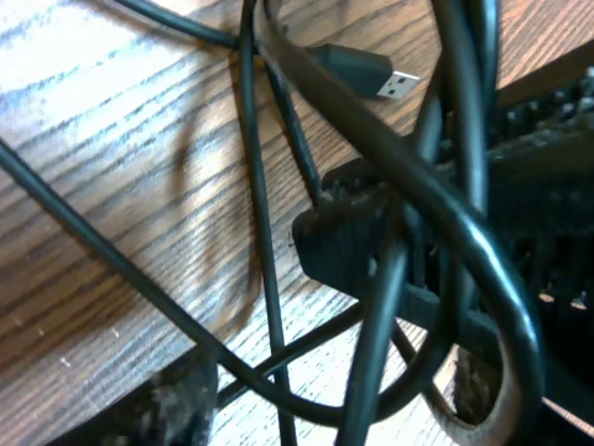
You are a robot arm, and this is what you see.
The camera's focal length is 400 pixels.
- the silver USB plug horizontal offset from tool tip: Right by 1.4 cm
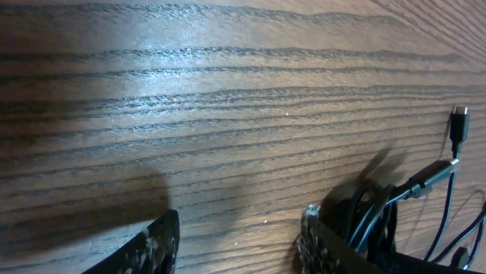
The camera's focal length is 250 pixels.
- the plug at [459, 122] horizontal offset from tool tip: Right by 19.3 cm
